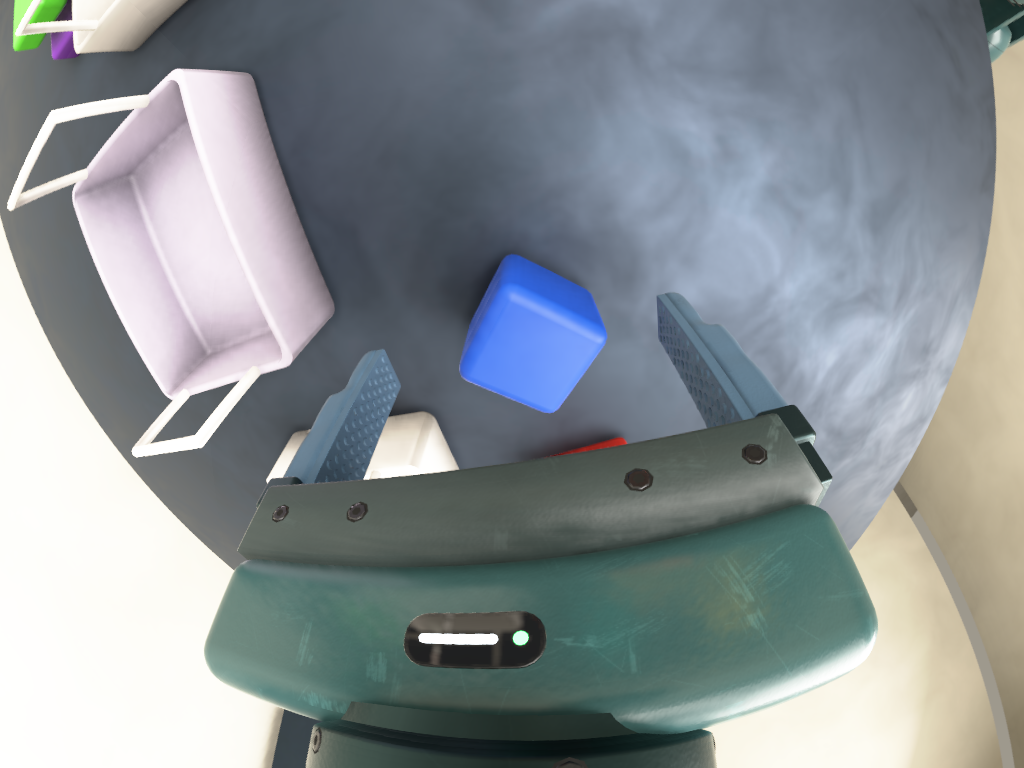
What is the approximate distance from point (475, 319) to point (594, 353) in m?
0.059

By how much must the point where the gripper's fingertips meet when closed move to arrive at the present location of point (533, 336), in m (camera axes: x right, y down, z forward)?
(0.005, -0.002, 0.000)

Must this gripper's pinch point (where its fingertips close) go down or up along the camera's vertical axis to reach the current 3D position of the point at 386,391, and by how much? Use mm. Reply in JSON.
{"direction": "down", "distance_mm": 20}

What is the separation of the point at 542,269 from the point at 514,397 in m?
0.061

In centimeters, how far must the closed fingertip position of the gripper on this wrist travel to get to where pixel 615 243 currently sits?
7.4

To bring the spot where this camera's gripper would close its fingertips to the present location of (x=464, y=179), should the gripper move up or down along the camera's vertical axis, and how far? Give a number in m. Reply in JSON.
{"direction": "up", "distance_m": 0.077}

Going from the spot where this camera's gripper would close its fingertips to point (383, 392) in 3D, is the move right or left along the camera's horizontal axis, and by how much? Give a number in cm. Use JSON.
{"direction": "left", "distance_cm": 5.4}

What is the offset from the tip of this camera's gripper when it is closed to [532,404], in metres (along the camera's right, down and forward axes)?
(0.006, 0.026, 0.020)

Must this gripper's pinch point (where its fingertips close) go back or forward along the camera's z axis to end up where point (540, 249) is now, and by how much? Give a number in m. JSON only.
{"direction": "forward", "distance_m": 0.028}

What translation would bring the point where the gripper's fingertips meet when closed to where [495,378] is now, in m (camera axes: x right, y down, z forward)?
(-0.010, 0.014, 0.012)

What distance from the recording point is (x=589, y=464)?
0.063 metres

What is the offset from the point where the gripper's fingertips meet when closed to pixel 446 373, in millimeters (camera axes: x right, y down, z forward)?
(-41, 11, 72)

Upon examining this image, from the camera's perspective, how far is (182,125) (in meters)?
0.121

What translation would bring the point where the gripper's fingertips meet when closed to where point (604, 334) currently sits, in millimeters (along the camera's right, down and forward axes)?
(34, -3, 1)

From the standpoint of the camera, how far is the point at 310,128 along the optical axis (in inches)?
5.55

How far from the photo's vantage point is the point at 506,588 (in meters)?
0.047

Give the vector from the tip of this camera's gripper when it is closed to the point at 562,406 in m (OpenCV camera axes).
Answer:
(0.028, 0.031, 0.084)

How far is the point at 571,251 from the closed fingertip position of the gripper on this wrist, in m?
0.061

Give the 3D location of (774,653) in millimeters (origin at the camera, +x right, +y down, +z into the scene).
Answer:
(30, 31, 30)

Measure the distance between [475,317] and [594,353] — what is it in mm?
61
